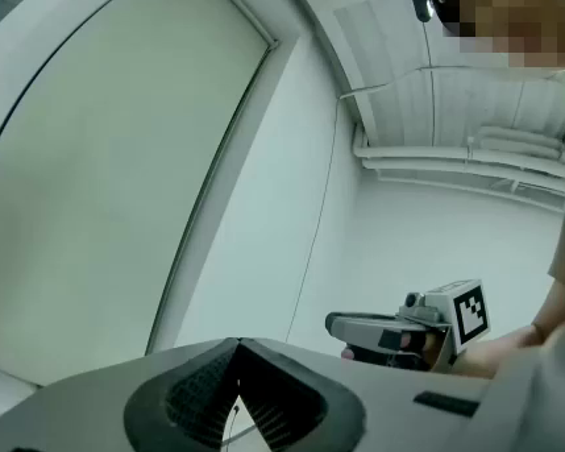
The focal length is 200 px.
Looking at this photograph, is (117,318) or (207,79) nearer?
(117,318)

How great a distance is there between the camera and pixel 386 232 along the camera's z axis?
75.67 inches

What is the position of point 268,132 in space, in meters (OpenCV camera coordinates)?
(-0.052, -0.412, 0.849)

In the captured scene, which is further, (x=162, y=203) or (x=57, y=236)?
(x=162, y=203)

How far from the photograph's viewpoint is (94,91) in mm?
420

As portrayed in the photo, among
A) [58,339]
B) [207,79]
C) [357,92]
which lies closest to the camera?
[58,339]

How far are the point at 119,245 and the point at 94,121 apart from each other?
0.45 m

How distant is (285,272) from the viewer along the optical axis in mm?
1114

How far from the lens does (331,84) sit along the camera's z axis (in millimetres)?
1430

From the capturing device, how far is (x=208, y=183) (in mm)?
812

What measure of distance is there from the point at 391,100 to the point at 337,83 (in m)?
0.49

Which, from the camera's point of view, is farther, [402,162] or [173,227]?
[402,162]

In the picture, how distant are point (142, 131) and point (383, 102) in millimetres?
1912

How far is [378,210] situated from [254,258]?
1.63 meters

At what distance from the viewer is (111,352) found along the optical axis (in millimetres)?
480

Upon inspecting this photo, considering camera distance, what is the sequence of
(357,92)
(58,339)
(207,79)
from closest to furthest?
(58,339)
(207,79)
(357,92)

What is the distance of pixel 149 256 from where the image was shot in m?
0.63

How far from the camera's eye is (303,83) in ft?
3.53

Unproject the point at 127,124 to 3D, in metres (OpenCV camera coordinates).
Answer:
(-0.527, -0.382, 0.537)

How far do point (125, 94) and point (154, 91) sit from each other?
0.12 meters

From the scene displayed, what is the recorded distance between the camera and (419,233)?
1778mm

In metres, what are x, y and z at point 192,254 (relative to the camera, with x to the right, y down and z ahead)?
(-0.339, 0.110, 0.703)

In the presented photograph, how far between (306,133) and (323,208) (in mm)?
533
